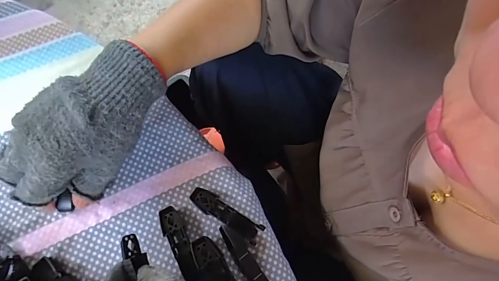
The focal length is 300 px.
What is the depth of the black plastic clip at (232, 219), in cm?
26.0
